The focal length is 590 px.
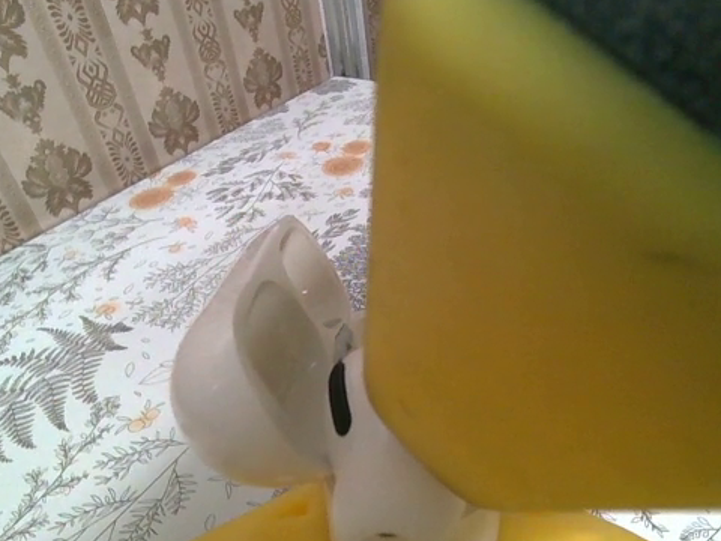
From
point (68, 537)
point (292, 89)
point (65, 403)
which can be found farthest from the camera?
point (292, 89)

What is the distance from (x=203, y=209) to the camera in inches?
21.07

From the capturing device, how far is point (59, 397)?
1.187 feet

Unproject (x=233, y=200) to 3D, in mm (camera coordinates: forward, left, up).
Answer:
(543, 114, 63)

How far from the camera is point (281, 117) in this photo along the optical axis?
2.290 feet

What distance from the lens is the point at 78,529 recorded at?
285 mm

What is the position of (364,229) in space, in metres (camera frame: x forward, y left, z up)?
(0.477, -0.004, 0.033)

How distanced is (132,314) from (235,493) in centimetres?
18.2

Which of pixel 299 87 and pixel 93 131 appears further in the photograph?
pixel 299 87

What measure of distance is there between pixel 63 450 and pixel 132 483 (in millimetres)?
53

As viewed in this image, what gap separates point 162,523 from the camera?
28.2 centimetres

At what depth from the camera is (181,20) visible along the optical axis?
63.6 centimetres

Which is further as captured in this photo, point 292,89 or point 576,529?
point 292,89

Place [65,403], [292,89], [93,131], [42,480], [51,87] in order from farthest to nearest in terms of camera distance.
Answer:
[292,89]
[93,131]
[51,87]
[65,403]
[42,480]

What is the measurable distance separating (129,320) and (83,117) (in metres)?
0.263

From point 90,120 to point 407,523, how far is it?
61.2cm

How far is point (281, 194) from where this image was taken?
0.543 meters

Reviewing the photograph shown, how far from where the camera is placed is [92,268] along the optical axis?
1.569 ft

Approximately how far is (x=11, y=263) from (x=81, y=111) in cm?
16.6

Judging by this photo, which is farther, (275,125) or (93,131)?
(275,125)

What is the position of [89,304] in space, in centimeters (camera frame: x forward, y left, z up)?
(43.8, 19.7, -2.5)

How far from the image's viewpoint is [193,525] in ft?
0.913

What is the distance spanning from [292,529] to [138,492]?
0.851 feet
